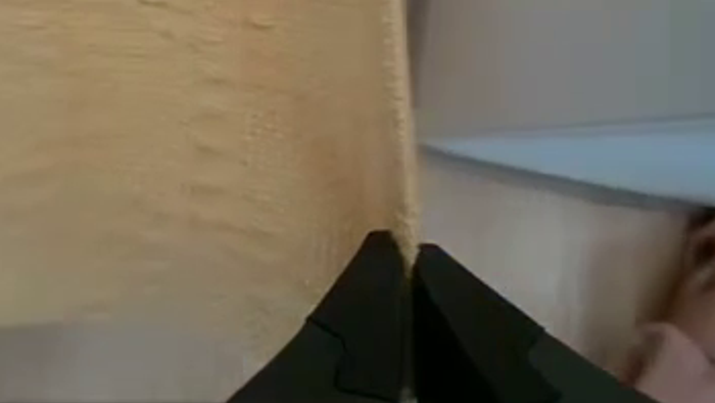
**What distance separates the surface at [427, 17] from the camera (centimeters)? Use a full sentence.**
In this image, the depth of the surface at [427, 17] is roughly 20.6 centimeters.

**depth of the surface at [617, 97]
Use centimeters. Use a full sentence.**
In this image, the depth of the surface at [617, 97] is roughly 14.9 centimeters.

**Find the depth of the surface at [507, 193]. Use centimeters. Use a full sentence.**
The camera is separated from the surface at [507, 193] by 23.6 centimeters.

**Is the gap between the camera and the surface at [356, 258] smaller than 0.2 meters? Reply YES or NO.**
YES

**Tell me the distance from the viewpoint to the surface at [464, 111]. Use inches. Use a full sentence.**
Relative to the camera, the surface at [464, 111] sits at a depth of 7.4 inches.

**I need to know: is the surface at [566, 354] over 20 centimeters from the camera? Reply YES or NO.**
NO

